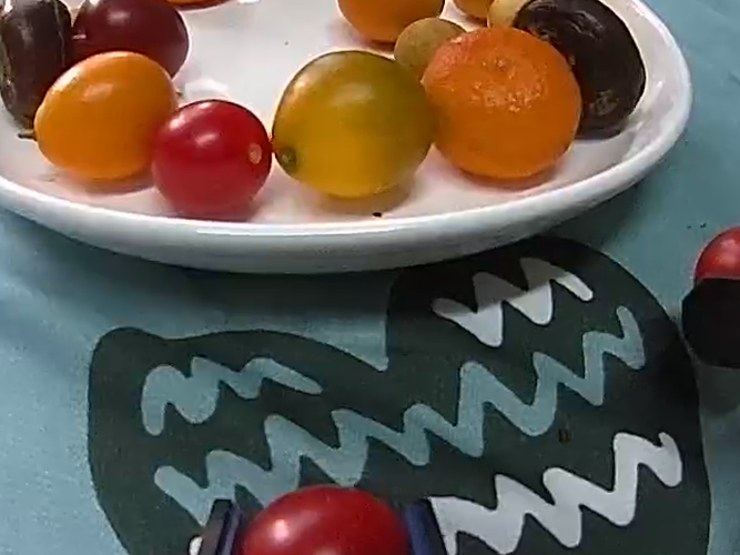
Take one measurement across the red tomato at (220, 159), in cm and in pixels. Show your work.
Real size ≈ 3.0 cm
Opposite edges: (151, 156), (272, 163)
Size in pixels = √((272 − 151)² + (163 − 156)²) = 121 px
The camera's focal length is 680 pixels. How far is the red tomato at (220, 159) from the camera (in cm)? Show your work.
Depth = focal length × real size ÷ size in pixels = 680 × 3.0 ÷ 121 = 16.9 cm
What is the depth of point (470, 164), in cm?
17.6
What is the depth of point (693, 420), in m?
0.145
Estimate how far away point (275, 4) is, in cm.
26.4
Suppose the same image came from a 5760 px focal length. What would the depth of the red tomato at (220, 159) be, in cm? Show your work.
Depth = focal length × real size ÷ size in pixels = 5760 × 3.0 ÷ 121 = 142.8 cm
